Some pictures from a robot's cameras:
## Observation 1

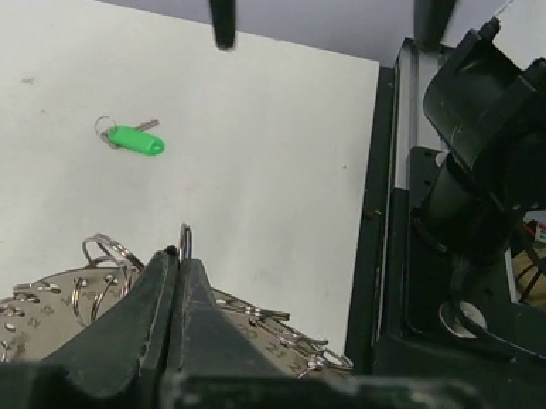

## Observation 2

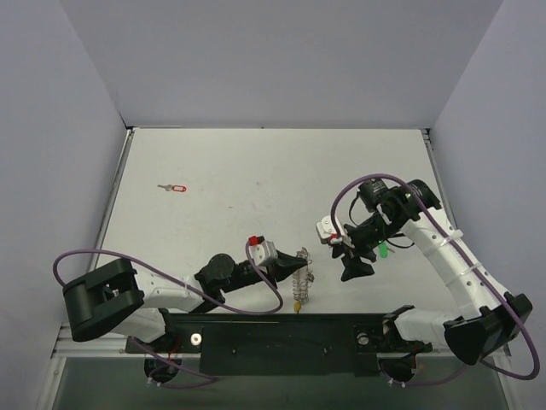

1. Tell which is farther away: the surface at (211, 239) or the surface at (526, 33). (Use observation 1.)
the surface at (211, 239)
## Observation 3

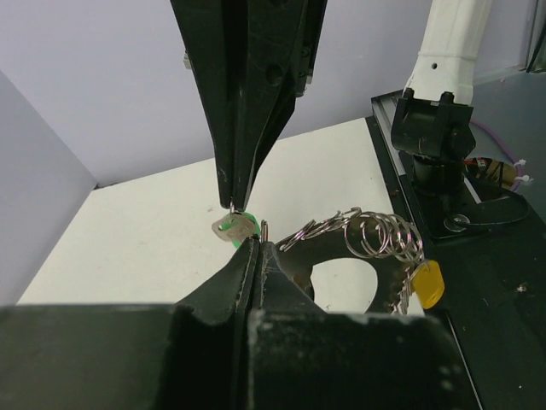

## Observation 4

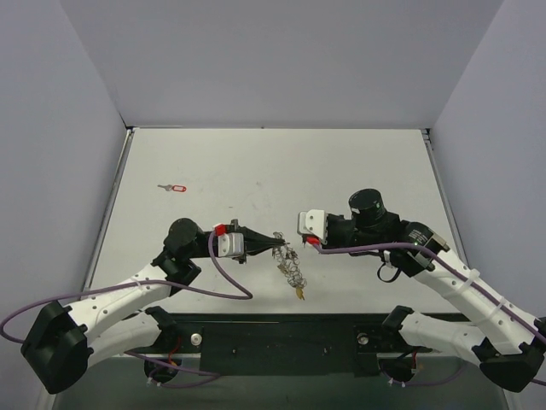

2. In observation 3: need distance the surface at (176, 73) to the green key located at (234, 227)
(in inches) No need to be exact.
24 inches
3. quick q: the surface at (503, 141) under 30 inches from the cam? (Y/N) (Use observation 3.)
Y
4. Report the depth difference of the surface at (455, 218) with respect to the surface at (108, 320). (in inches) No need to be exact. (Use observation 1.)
12 inches
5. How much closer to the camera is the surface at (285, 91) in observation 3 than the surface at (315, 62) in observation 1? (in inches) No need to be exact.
17 inches
